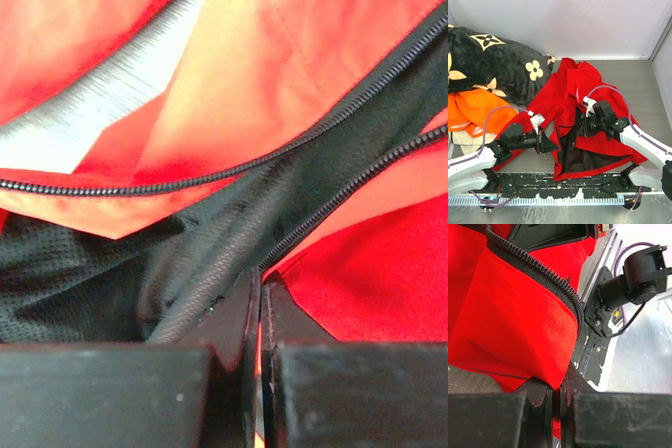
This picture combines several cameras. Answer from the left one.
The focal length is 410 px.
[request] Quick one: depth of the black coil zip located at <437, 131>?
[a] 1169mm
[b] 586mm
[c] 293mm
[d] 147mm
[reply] d
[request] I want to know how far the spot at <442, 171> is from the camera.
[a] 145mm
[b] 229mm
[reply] a
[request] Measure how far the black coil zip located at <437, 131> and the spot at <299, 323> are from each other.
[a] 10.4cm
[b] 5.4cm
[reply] a
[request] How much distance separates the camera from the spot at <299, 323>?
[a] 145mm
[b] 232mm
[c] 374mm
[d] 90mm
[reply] d
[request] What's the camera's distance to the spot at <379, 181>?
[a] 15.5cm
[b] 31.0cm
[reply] a
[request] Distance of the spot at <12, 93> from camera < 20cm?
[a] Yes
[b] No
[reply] b
